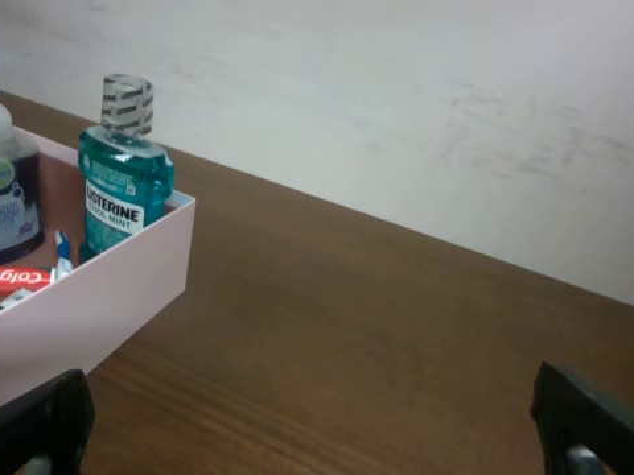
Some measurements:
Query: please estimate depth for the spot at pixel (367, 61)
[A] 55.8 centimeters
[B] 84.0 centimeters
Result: A
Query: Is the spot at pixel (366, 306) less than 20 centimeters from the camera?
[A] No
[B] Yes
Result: A
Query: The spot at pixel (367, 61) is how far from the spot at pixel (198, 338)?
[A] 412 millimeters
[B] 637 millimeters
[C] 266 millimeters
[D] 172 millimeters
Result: A
